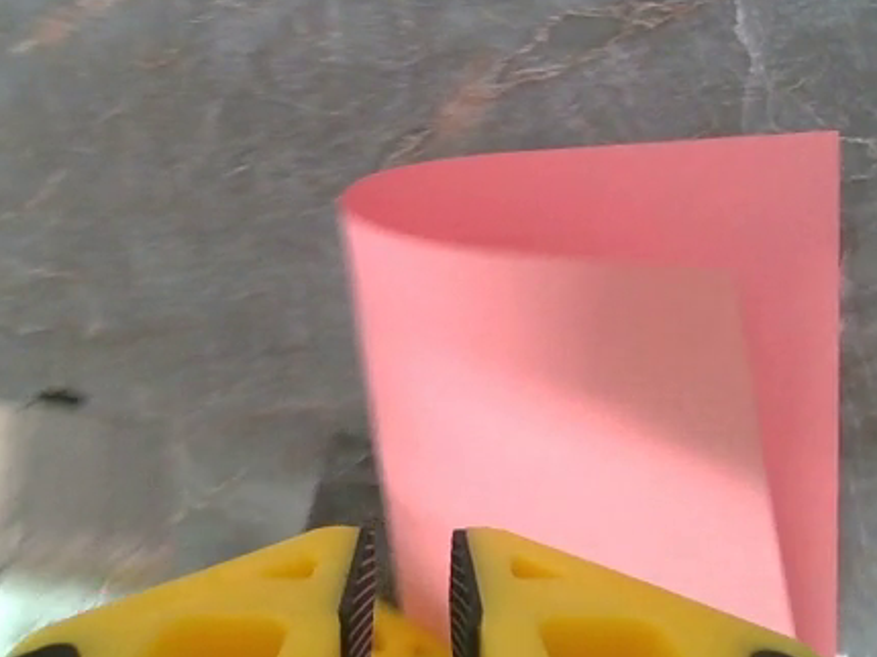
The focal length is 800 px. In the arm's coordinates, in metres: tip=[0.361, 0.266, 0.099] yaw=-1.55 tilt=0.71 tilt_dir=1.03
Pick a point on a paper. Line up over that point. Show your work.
Paper: pixel (600, 327)
Spot straight below the gripper: (652, 408)
Offset right in the picture ≈ -0.011 m
Offset up in the picture ≈ 0.015 m
Picture right, in the arm's axes = (cos(yaw), sin(yaw)) = (cos(-1.55), sin(-1.55)) = (0.021, -1.000)
Picture up, in the arm's axes = (-sin(yaw), cos(yaw)) = (1.000, 0.021)
Move = offset right × picture right + offset up × picture up = -0.011 × (0.021, -1.000) + 0.015 × (1.000, 0.021) = (0.015, 0.011) m
New position = tip + move = (0.361, 0.266) + (0.015, 0.011) = (0.376, 0.277) m
Distance to move = √(0.015² + 0.011²) = 0.019 m
Lined up already (within 0.02 m)? 0.019 < 0.02, so yes
